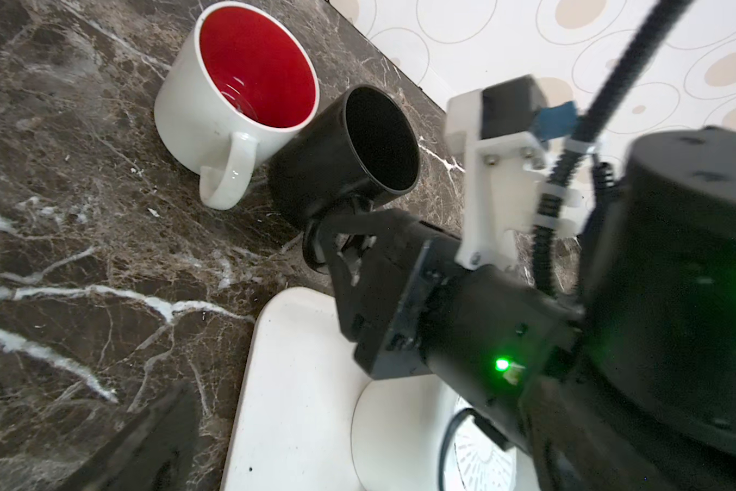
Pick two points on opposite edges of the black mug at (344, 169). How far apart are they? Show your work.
True span ≈ 12.1 cm
Edge pixels: (288, 221), (405, 114)
Span in the image = √((405 − 288)² + (221 − 114)²) = 159 px
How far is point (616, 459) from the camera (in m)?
0.065
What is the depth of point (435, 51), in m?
0.544
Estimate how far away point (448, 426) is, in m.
0.218
